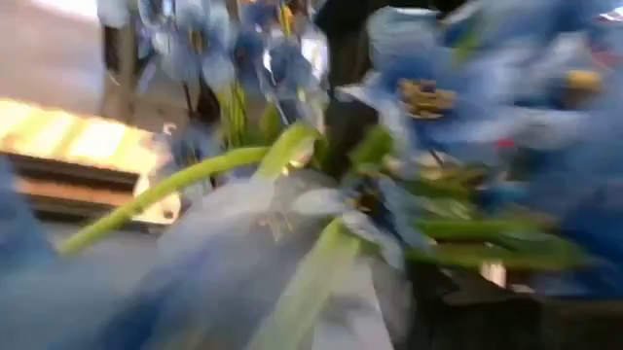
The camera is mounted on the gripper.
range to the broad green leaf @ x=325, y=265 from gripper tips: 3.9 centimetres
